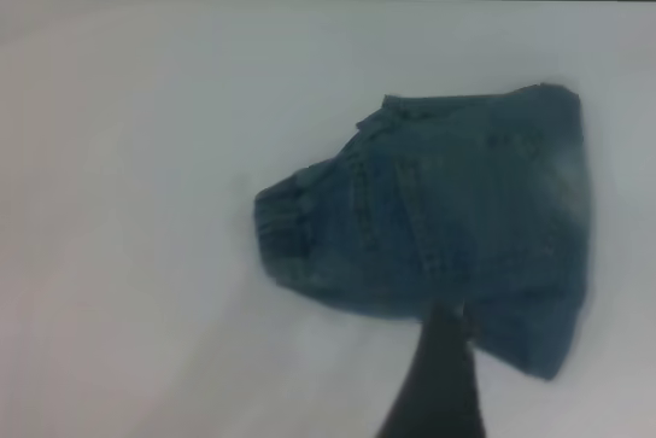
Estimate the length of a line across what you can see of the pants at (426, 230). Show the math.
Physical size ≈ 21.5 cm
Endpoints: (397, 316), (473, 96)
Size in the image = √((473 - 397)² + (316 - 96)²) = 233 px
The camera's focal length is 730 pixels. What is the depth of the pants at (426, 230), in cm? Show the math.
Depth = focal length × physical size / size in the image = 730 × 21.5 / 233 = 67.4 cm
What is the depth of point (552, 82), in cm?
69.1
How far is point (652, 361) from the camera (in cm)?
57.5
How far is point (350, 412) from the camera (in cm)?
64.8
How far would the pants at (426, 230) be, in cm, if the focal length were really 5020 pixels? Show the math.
Depth = focal length × physical size / size in the image = 5020 × 21.5 / 233 = 463.2 cm
